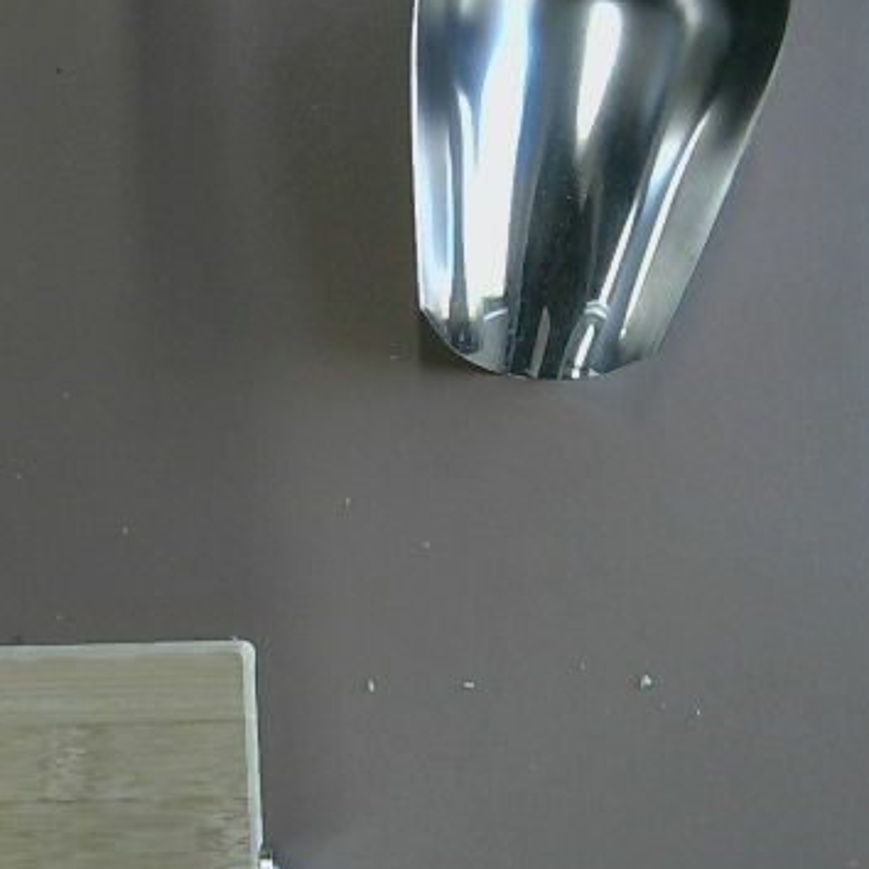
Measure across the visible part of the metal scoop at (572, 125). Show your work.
True size ≈ 9.1 cm
Edge pixels: (411, 125), (752, 125)
Size in pixels = 752 − 411 = 341 px
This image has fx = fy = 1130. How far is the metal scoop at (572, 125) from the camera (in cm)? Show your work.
Distance from the camera = focal length × true size ÷ size in pixels = 1130 × 9.1 ÷ 341 = 30.2 cm
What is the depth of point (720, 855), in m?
0.335
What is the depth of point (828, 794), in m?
0.334
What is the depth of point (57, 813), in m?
0.326
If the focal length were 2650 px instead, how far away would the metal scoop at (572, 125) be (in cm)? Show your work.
Distance from the camera = focal length × true size ÷ size in pixels = 2650 × 9.1 ÷ 341 = 70.7 cm
